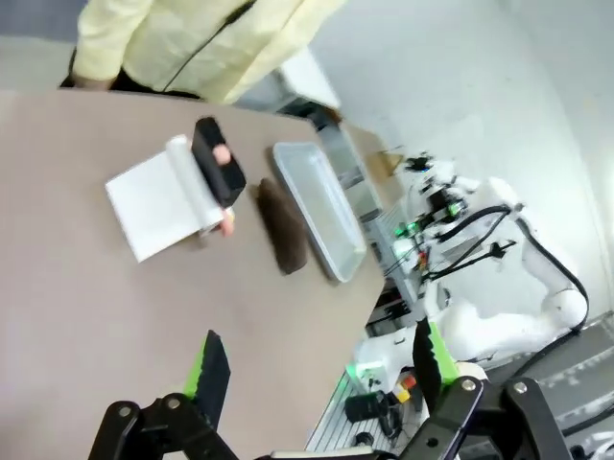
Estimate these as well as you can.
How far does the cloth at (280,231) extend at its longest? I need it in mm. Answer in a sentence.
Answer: Taking its longest dimension, the cloth at (280,231) measures about 181 mm.
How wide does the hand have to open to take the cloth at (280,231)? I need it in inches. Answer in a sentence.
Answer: Width-wise, the cloth at (280,231) comes in at 2.5 in.
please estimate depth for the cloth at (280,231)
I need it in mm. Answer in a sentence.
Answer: In this image, the depth of the cloth at (280,231) is roughly 623 mm.
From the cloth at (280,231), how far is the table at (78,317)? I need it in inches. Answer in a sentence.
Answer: As the crow flies, the cloth at (280,231) to the table at (78,317) is 15.7 in.
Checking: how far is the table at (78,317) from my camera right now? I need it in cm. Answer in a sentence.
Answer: In camera coordinates, the table at (78,317) has a depth of 27.5 cm.
